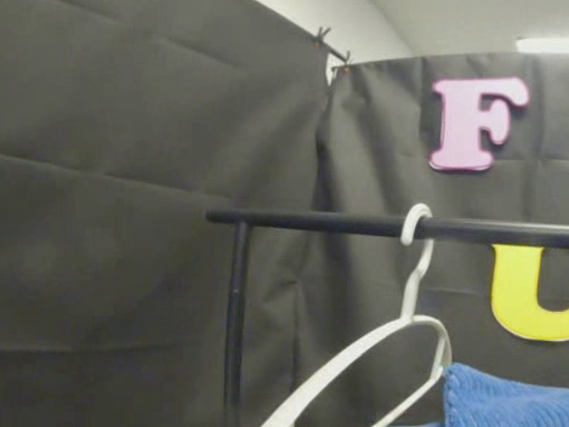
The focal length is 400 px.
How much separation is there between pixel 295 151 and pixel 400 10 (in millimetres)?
2129

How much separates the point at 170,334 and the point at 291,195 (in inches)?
22.14

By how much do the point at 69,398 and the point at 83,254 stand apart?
326 millimetres

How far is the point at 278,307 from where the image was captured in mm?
1011

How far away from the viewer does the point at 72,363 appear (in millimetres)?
624

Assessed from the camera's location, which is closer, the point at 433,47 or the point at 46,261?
the point at 46,261

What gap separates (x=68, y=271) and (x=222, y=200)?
43.1 centimetres

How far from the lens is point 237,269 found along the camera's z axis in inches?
16.69

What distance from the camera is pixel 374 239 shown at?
100.7cm

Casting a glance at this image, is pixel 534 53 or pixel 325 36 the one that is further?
pixel 325 36

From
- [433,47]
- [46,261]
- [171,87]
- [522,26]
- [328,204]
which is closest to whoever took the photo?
[46,261]

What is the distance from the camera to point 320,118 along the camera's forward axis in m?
1.267

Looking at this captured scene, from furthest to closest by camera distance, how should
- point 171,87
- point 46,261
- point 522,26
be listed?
point 522,26
point 171,87
point 46,261

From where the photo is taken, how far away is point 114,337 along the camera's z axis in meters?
0.704

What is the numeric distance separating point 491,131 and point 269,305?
808 mm

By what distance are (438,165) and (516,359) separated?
62.1cm

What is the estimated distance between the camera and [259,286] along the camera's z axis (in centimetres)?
97.4

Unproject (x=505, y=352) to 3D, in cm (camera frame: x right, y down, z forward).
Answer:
(49.0, 36.2, 72.3)

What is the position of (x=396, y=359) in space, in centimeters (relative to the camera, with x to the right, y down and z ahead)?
(25.6, 39.9, 83.8)

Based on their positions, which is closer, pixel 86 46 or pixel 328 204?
pixel 86 46

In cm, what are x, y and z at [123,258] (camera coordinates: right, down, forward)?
(-33.9, 10.0, 75.3)

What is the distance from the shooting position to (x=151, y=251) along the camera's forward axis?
80.2 centimetres

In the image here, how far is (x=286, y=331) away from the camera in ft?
3.317
